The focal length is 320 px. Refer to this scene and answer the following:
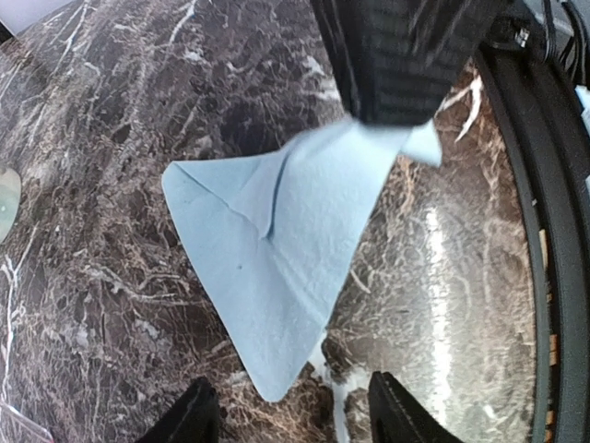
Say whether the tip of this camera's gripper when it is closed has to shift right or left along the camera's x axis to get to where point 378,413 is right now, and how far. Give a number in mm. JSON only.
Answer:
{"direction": "right", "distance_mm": 26}

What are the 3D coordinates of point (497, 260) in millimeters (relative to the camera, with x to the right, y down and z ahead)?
(103, 19, 130)

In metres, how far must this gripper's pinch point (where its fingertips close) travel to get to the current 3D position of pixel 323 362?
0.04

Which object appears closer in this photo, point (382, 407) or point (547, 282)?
point (382, 407)

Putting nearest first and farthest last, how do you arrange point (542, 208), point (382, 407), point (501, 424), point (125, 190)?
point (382, 407) → point (501, 424) → point (542, 208) → point (125, 190)

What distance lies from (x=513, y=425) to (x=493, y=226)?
10.2 centimetres

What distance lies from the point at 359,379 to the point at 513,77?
20.8 cm

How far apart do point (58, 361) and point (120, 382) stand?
53 millimetres

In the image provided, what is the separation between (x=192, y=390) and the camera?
3.10 inches

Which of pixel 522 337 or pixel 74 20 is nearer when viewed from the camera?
pixel 522 337

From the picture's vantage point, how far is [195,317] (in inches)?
5.74

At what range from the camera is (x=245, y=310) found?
5.44 inches

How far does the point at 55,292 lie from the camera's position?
0.536 feet

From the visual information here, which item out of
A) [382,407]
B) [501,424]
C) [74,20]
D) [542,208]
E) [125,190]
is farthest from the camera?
[74,20]

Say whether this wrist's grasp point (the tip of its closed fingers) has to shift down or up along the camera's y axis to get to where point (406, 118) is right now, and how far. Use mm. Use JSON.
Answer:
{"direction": "up", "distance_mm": 75}

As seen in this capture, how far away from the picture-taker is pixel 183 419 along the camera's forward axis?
65 mm

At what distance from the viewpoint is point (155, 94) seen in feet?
0.65

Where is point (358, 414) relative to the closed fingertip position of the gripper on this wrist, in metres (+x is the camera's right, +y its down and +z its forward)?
(0.029, 0.031, 0.028)

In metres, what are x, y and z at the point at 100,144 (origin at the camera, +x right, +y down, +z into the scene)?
(-0.133, -0.055, 0.194)

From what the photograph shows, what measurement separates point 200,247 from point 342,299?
0.07 metres

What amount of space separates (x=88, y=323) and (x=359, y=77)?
18.5 centimetres

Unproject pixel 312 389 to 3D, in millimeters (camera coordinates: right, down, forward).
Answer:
(11, 74, 127)

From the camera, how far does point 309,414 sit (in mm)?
124

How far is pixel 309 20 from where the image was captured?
199 mm

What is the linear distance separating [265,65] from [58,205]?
0.17 meters

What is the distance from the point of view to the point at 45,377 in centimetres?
14.6
